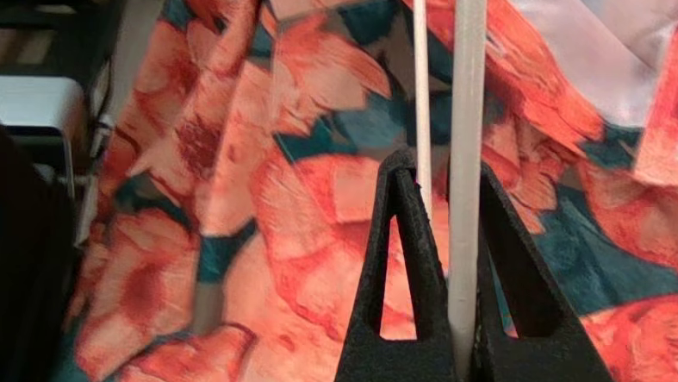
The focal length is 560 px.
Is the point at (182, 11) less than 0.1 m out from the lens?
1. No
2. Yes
1
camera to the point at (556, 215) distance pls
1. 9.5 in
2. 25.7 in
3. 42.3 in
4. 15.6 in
1
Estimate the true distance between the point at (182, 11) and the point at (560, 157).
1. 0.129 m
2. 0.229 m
2
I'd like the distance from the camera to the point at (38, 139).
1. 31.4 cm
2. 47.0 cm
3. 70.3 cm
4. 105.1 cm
2
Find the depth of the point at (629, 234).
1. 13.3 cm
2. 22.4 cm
2
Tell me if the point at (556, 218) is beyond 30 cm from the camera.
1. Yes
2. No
2
